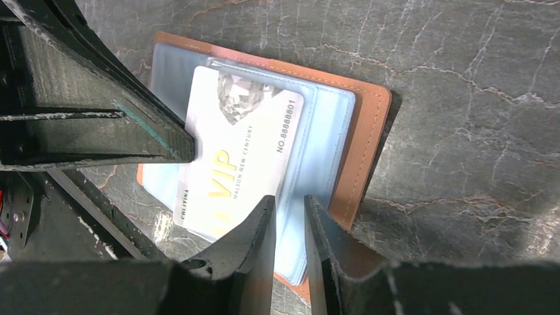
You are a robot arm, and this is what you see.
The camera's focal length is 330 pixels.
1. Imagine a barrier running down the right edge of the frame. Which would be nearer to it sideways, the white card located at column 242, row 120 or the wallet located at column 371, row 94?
the wallet
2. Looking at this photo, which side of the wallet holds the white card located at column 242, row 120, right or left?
left
